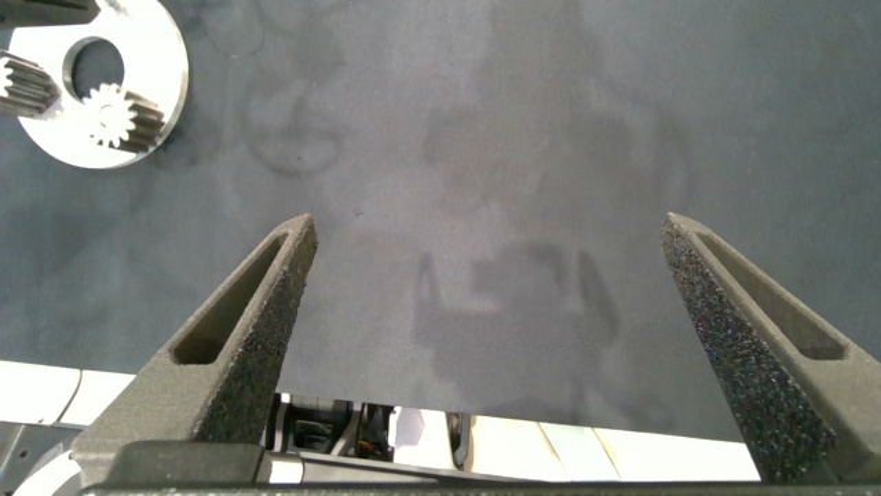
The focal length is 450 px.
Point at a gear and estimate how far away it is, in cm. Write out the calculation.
Position in the image: (127, 123)
Opposite edges: (107, 146), (133, 93)
Span in the image = sqrt((133 - 107)^2 + (146 - 93)^2) = 59 px
Real span: about 4.2 cm
Distance from the camera = focal length * real span / span in the image = 450 * 4.2 / 59 = 32.0 cm
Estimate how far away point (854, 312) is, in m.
0.275
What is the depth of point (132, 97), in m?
0.308
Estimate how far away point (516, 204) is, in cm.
29.6
